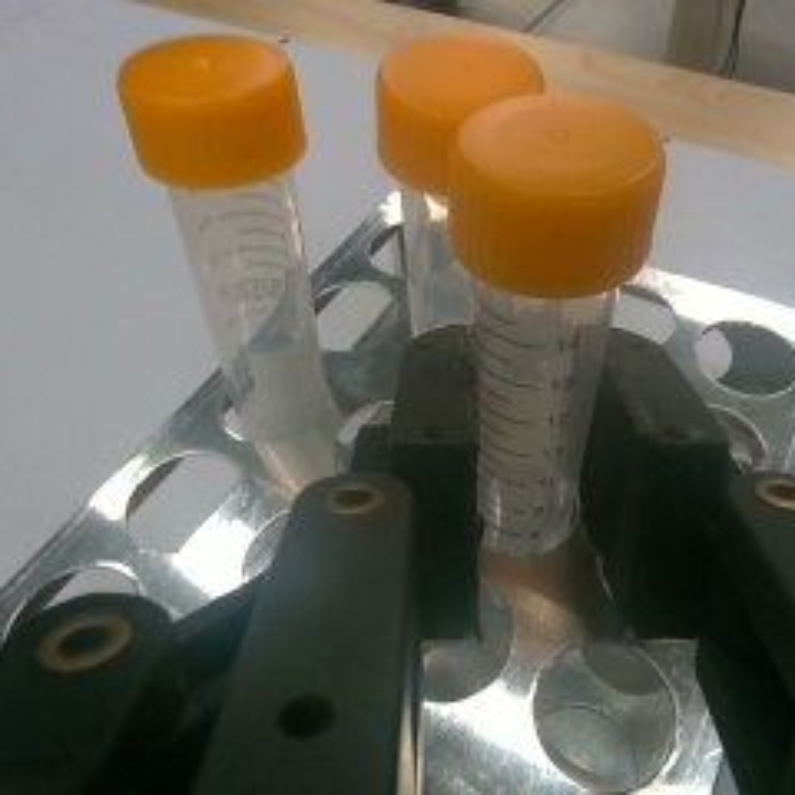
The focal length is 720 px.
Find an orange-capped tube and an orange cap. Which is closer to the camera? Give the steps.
Orange-capped tube: pixel (558, 157), depth ≈ 5.9 cm
Orange cap: pixel (207, 87), depth ≈ 8.3 cm
Comparison: 5.9 < 8.3
Answer: orange-capped tube
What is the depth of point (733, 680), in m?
0.074
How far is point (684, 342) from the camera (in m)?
0.135
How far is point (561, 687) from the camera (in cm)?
9.7
